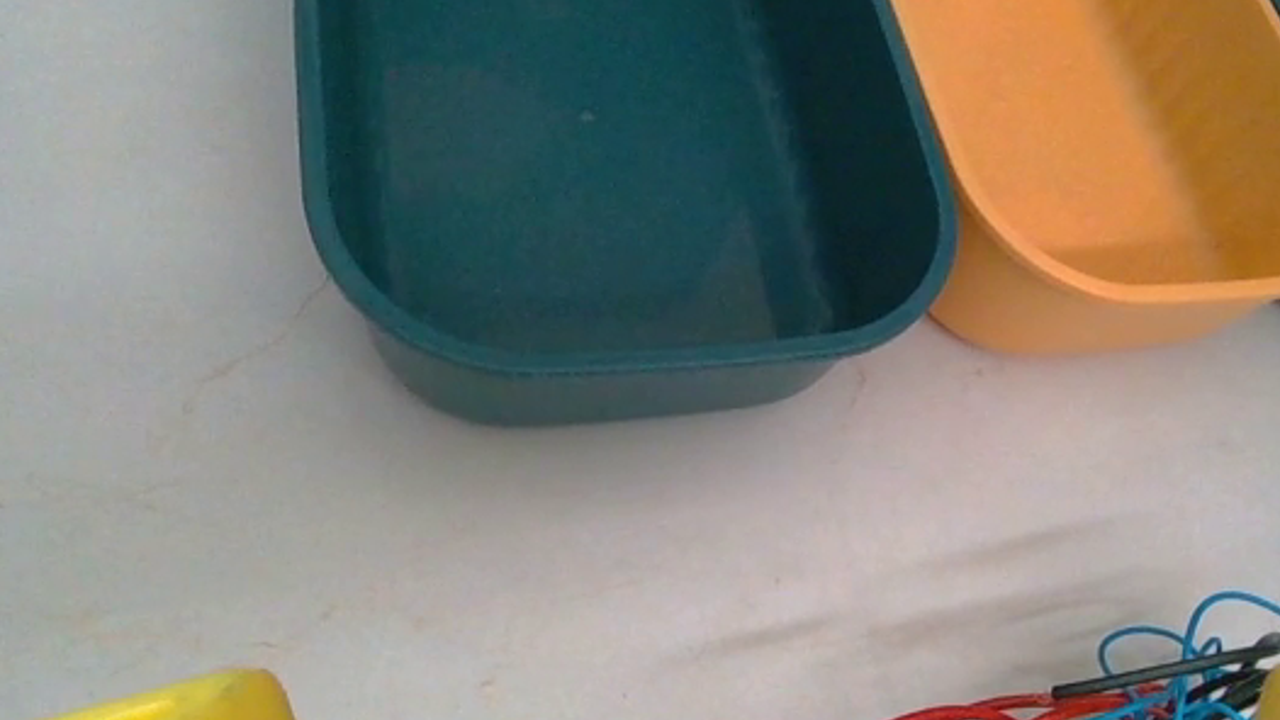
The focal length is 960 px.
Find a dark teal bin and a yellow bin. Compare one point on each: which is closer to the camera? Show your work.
Dark teal bin: pixel (621, 169), depth ≈ 31.2 cm
Yellow bin: pixel (1157, 173), depth ≈ 38.4 cm
Depths: 31.2 < 38.4
Answer: dark teal bin
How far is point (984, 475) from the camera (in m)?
0.305
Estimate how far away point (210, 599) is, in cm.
22.7
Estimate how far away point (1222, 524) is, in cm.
32.4
